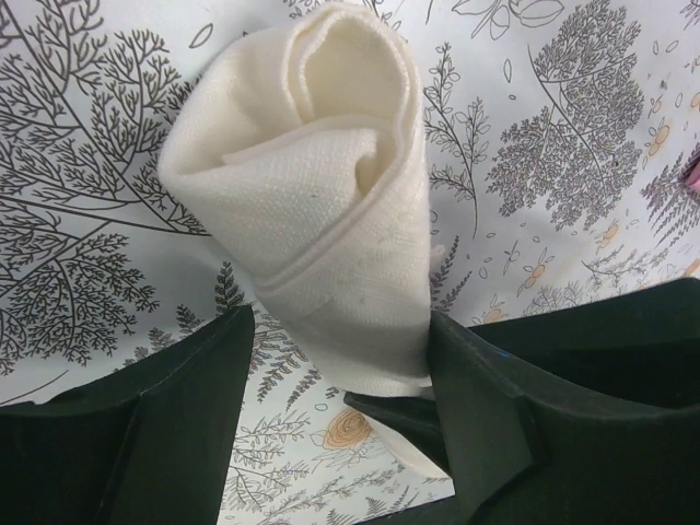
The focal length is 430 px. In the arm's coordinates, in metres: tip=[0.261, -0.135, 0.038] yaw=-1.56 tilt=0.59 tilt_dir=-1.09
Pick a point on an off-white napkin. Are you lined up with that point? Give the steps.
Off-white napkin: pixel (295, 150)
Where the gripper would land: (337, 318)
Error right in the image ≈ -0.014 m
Error up in the image ≈ 0.064 m
Image right, in the arm's axes = (cos(yaw), sin(yaw)) = (cos(-1.56), sin(-1.56)) = (0.011, -1.000)
Image up, in the arm's axes = (-sin(yaw), cos(yaw)) = (1.000, 0.011)
Move = error right × image right + error up × image up = -0.014 × (0.011, -1.000) + 0.064 × (1.000, 0.011) = (0.064, 0.015) m
Goal = tip + move = (0.261, -0.135) + (0.064, 0.015) = (0.325, -0.120) m
Distance to move = √(0.064² + 0.015²) = 0.066 m
Lined up (within 0.02 m)? 0.066 ≥ 0.02, so no
